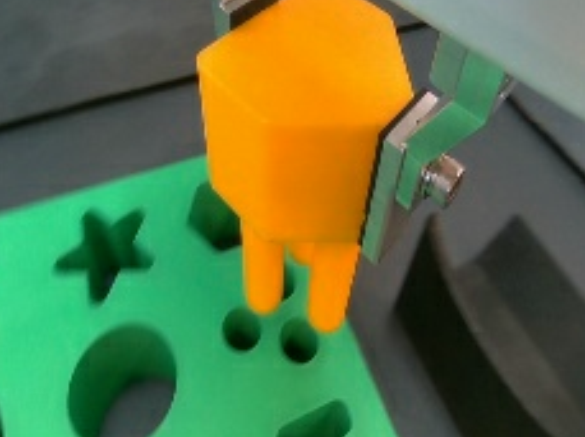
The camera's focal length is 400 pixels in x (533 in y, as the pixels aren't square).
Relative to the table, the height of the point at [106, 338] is 45 mm.
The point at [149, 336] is 42 mm above the table.
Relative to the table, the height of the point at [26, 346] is 49 mm.
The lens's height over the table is 240 mm.
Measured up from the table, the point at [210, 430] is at 49 mm.
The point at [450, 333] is 40 mm above the table.
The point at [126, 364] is 21 mm above the table.
